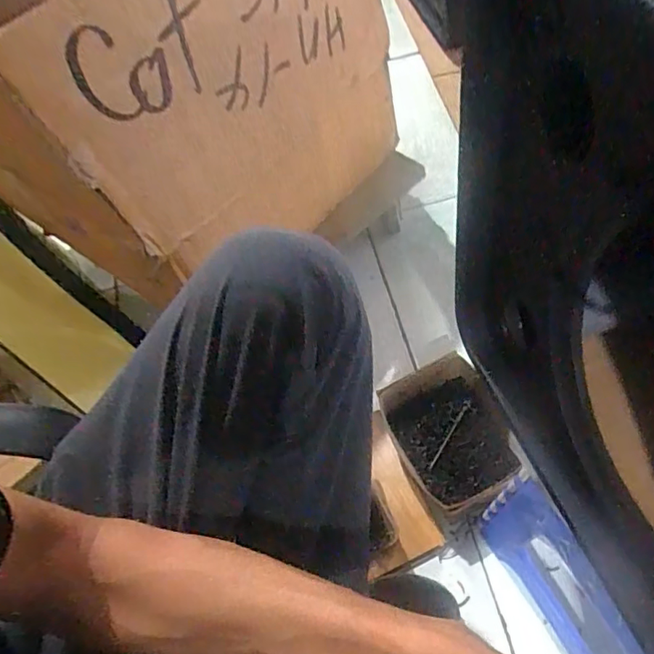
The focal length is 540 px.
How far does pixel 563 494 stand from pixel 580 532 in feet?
0.084

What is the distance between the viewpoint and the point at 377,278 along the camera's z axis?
0.866 meters

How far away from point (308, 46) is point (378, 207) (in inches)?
9.73

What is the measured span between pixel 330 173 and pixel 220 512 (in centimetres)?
54.6

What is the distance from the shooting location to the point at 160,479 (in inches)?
15.76

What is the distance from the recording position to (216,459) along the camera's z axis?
40.3 cm

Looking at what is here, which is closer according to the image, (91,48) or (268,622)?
(268,622)

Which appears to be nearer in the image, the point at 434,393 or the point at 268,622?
the point at 268,622

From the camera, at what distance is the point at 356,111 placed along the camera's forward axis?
79.7 centimetres

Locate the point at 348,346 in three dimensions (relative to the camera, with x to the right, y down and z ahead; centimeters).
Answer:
(1.8, 1.7, 41.0)

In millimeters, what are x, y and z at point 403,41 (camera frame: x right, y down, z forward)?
(183, -605, 1307)

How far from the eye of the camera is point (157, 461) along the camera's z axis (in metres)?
0.403

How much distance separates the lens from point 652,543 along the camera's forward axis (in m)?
0.269

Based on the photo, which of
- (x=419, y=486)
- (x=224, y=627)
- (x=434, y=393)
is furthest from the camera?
(x=434, y=393)

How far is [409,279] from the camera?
84.9cm

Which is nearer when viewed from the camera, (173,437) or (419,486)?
(173,437)

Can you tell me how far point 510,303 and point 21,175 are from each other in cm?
59.4

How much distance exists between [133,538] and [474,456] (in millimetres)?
430

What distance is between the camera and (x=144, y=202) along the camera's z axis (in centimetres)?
62.0

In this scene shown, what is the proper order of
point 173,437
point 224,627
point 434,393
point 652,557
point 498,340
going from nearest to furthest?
1. point 652,557
2. point 224,627
3. point 498,340
4. point 173,437
5. point 434,393

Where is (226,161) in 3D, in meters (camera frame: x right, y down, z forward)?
(-0.099, -0.172, 0.680)

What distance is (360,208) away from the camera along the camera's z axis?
873 millimetres

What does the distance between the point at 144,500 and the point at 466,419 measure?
40.9cm
